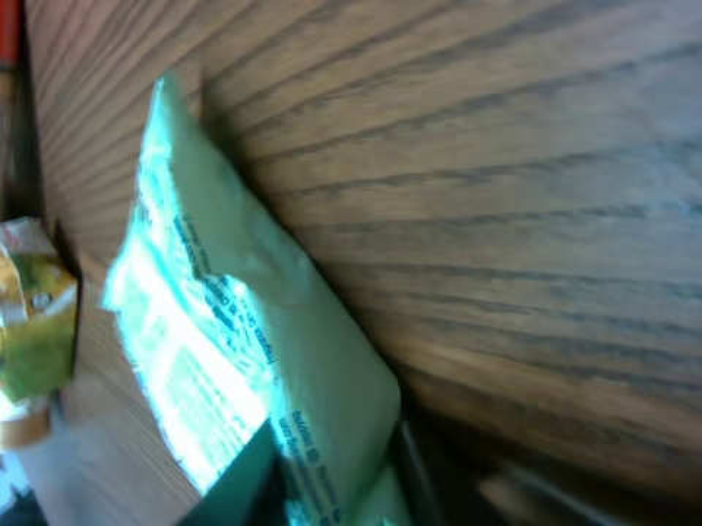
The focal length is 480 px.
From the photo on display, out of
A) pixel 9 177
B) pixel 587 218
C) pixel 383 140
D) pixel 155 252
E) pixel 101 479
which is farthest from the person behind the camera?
pixel 101 479

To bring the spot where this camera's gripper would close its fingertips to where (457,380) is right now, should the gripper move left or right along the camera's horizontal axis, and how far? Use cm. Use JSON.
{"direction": "right", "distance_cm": 2.1}

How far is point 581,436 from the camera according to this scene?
7.3 cm

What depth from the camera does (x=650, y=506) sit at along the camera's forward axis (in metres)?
0.068

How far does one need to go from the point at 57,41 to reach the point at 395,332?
0.222 metres

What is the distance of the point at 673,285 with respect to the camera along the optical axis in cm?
6.1

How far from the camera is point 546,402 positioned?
0.076 meters

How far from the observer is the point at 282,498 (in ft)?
0.242

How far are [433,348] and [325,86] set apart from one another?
58 mm

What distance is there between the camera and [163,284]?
11.4 centimetres

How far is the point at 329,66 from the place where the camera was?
9.7 cm

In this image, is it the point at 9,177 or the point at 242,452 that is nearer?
the point at 242,452

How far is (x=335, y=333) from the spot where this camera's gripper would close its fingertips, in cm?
2.0

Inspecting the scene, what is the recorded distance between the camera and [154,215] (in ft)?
0.358

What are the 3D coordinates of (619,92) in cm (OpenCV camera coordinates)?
(3.5, -2.2, 6.1)

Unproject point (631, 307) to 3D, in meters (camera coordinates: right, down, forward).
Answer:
(0.038, 0.006, 0.065)

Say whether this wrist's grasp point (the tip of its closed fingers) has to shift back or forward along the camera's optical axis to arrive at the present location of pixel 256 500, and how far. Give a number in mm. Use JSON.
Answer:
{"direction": "back", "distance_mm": 36}

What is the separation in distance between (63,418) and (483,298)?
425 mm

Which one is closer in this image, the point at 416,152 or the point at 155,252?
the point at 416,152

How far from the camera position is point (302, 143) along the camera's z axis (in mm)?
107

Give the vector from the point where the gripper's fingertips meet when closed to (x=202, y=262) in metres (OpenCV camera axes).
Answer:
(-0.029, -0.035, 0.002)

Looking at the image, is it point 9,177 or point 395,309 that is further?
point 9,177

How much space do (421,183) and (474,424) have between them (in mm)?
45

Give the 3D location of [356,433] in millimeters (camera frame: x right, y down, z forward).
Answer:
(1, 30, 84)

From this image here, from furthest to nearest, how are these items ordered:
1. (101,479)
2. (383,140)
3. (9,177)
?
(101,479) > (9,177) > (383,140)

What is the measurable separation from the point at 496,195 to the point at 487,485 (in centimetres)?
5.4

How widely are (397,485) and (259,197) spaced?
0.075 metres
